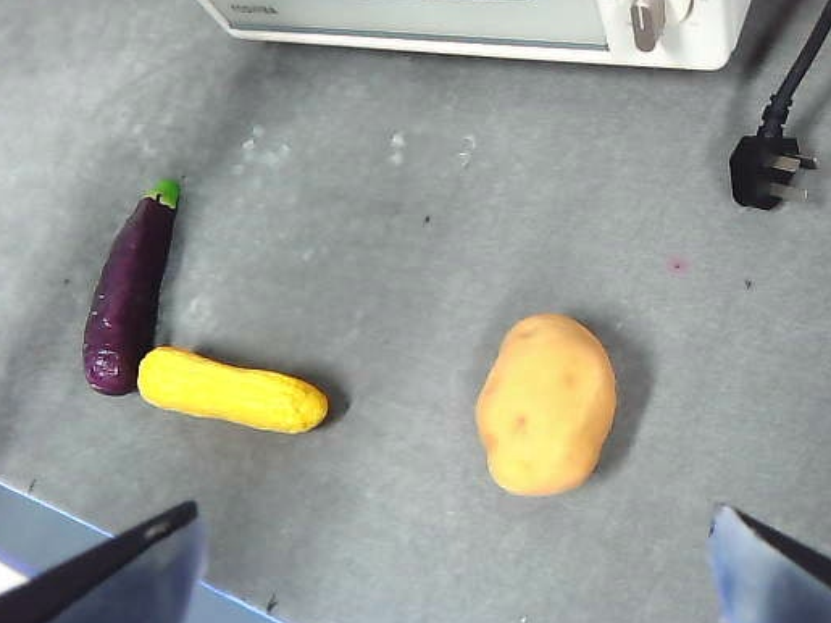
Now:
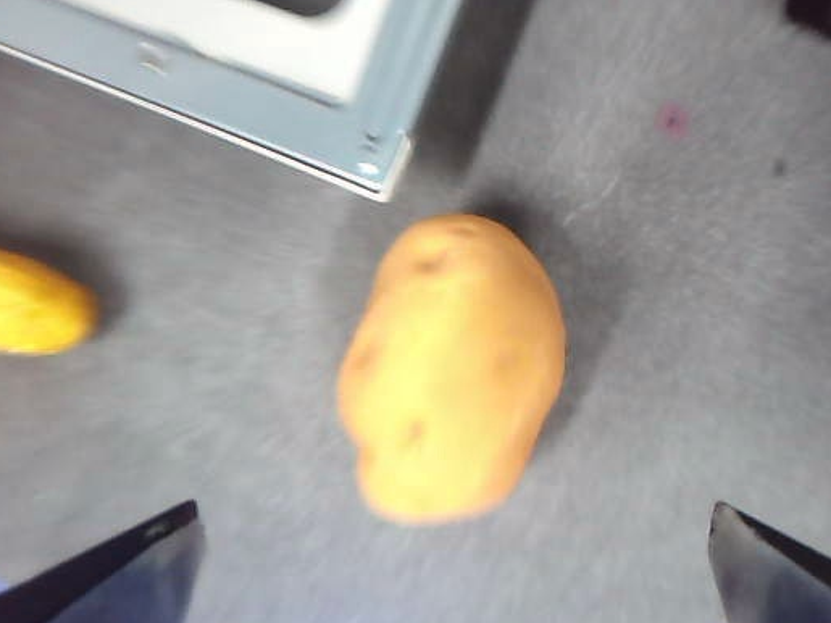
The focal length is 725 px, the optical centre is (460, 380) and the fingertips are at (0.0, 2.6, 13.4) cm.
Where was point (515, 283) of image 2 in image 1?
[579, 339]
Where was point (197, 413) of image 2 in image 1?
[384, 468]
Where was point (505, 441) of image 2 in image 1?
[575, 427]
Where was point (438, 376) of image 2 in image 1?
[532, 387]
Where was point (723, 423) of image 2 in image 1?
[733, 441]
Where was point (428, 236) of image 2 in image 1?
[527, 322]
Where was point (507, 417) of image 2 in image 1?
[575, 411]
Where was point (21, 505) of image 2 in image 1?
[268, 539]
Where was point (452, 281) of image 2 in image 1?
[540, 338]
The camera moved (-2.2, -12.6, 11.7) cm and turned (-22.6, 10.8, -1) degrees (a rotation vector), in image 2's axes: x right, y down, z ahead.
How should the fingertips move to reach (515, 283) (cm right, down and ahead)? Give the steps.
Match in image 1: (579, 339)
Lens distortion: small
Without the rotation = (579, 339) rotated by (22.6, -10.8, 1) degrees = (448, 32)
Parallax in y = 32 − 283 = -251 px
Pixels from centre = 32 − 380 = -348 px
Depth = (focal length × move down − pixels from centre × move ahead) ÷ parallax = (725 × (-12.6) − (-348) × 11.7) ÷ (-251) = (-9135 − (-4071.6)) ÷ (-251) = -5063.4 ÷ (-251) = 20.2 cm
Right of the camera = (x − centre x) × depth ÷ focal length = (515 − 460) × 20.2 ÷ 725 = 1.5 cm
Down from the camera = (y − centre y) × depth ÷ focal length = (283 − 380) × 20.2 ÷ 725 = -2.7 cm
Offset = (right, down, depth) − fingertips = (1.5, -2.7, 20.2) − (0.0, 2.6, 13.4) = (1.5, -5.3, 6.8) cm
If I closed now, would that point be between the fingertips? no
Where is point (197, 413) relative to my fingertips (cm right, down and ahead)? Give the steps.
Match in image 1: (384, 468)
Lens distortion: small
Without the rotation = (384, 468) rotated by (22.6, -10.8, 1) degrees = (236, 171)
Parallax in y = 171 − 413 = -242 px
Pixels from centre = 171 − 380 = -209 px
Depth = (focal length × move down − pixels from centre × move ahead) ÷ parallax = (725 × (-12.6) − (-209) × 11.7) ÷ (-242) = (-9135 − (-2445.3)) ÷ (-242) = -6689.7 ÷ (-242) = 27.6 cm
Right of the camera = (x − centre x) × depth ÷ focal length = (197 − 460) × 27.6 ÷ 725 = -10.0 cm
Down from the camera = (y − centre y) × depth ÷ focal length = (413 − 380) × 27.6 ÷ 725 = 1.3 cm
Offset = (right, down, depth) − fingertips = (-10.0, 1.3, 27.6) − (0.0, 2.6, 13.4) = (-10.0, -1.3, 14.2) cm
If I closed now, would that point be between the fingertips? no
